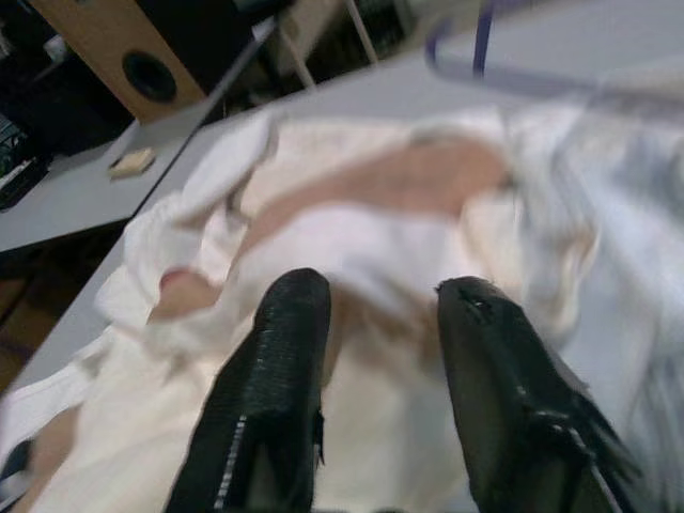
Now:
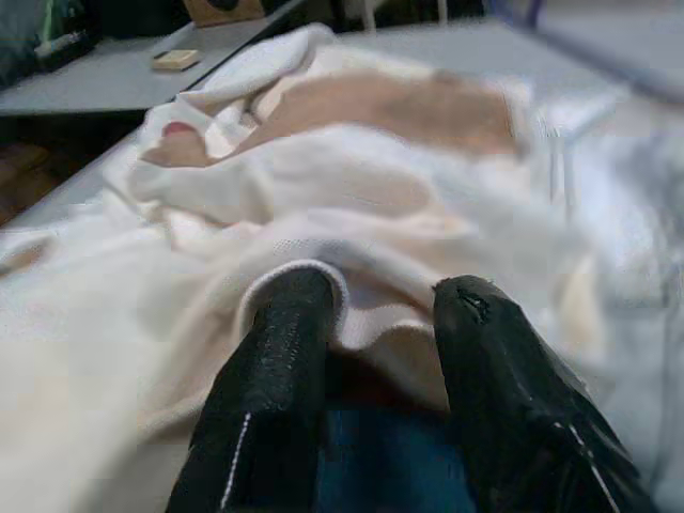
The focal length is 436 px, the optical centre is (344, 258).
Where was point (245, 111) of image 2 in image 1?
[229, 210]
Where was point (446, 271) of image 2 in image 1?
hidden
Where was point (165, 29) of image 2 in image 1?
[111, 133]
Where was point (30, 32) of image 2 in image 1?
out of view
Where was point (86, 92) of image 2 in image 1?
[52, 217]
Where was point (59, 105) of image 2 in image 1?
[29, 237]
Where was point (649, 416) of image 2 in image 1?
out of view
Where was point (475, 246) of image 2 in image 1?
hidden
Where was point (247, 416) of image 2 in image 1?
on the gripper
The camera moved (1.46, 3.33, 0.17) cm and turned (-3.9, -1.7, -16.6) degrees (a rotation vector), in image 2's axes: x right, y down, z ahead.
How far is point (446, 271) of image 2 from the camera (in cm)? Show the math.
Match in image 1: hidden, so can't triangulate
Depth: about 11.6 cm
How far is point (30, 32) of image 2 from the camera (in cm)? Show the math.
Match in image 1: out of view, so can't triangulate
Depth: about 97.8 cm
